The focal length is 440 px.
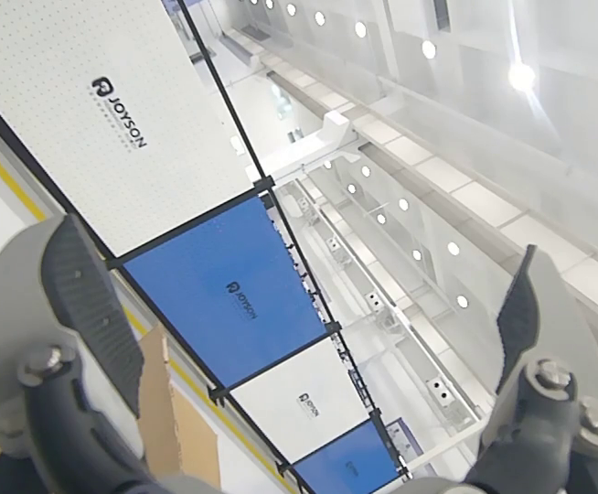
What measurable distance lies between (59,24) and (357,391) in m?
3.569

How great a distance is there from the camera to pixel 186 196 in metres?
2.568

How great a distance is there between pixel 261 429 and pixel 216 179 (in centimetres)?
244.0

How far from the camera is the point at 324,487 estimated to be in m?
4.776

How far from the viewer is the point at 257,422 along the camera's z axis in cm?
387.0

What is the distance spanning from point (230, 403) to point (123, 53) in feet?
9.031

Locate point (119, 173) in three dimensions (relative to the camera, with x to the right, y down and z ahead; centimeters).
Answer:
(-97.3, -40.1, 236.1)

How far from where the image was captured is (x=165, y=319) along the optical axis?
2.985 metres

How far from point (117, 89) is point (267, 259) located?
1.411m

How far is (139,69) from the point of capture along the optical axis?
83.75 inches

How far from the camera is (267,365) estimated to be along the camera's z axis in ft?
11.646

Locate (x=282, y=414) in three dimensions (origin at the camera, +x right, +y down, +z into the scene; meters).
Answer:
(-0.143, 1.483, 3.916)

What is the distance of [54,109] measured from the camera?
82.16 inches

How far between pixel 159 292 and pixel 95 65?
4.657ft

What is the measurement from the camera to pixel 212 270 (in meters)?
2.904

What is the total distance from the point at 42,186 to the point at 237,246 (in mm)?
1168

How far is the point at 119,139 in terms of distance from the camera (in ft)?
7.446

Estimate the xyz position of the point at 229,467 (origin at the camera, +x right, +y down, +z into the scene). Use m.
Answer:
(-0.495, 1.594, 3.197)
